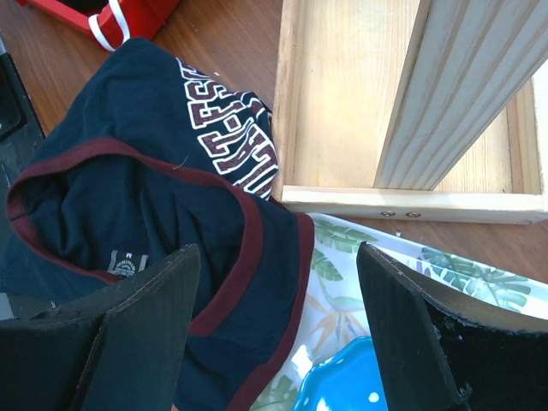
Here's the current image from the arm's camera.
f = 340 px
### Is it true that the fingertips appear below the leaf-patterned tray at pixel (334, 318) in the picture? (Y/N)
N.

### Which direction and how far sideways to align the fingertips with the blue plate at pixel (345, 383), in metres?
0.056m to the right.

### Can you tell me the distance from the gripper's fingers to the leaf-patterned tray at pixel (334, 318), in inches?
About 7.4in.

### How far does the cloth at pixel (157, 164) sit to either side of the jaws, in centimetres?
10.3cm to the left.

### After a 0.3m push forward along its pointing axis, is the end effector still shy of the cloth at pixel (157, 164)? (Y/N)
N.

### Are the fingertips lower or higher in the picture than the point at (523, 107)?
Lower.

